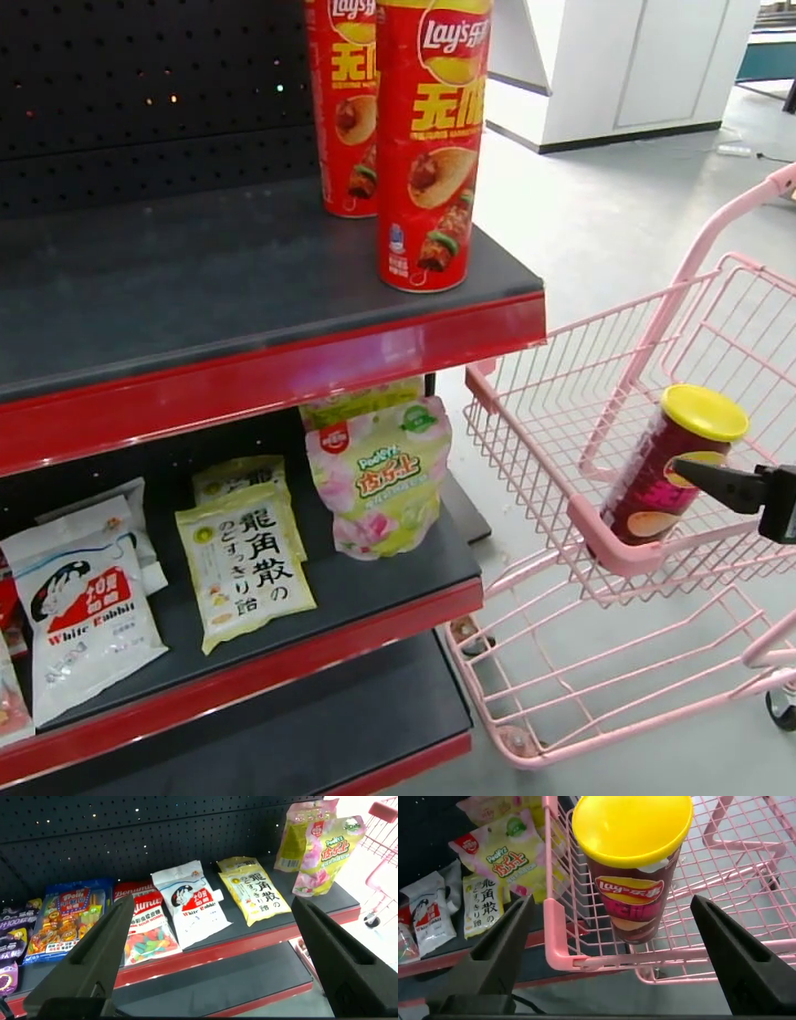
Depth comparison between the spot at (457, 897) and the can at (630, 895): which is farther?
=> the spot at (457, 897)
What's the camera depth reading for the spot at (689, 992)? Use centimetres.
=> around 77.8 centimetres
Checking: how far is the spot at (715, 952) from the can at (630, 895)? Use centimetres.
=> around 6.6 centimetres
